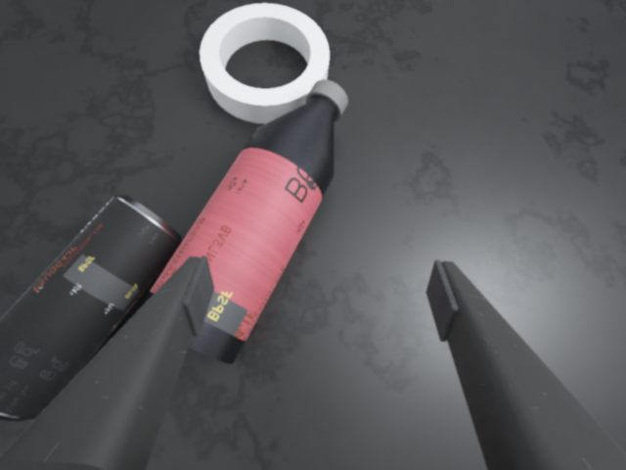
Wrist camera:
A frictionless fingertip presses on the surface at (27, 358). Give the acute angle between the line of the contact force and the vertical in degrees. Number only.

27

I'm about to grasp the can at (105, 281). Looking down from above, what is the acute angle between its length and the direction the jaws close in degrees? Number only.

58

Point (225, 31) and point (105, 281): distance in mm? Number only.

224

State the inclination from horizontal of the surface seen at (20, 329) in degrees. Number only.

3

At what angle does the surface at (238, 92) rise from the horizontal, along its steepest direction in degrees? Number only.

0

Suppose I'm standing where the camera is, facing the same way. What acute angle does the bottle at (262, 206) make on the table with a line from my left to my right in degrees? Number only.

63

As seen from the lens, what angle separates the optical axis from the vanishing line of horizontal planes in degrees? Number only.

71

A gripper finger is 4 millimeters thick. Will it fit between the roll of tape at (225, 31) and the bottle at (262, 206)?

yes

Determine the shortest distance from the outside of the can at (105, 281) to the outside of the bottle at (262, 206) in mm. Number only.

7

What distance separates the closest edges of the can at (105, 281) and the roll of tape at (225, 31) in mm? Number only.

110

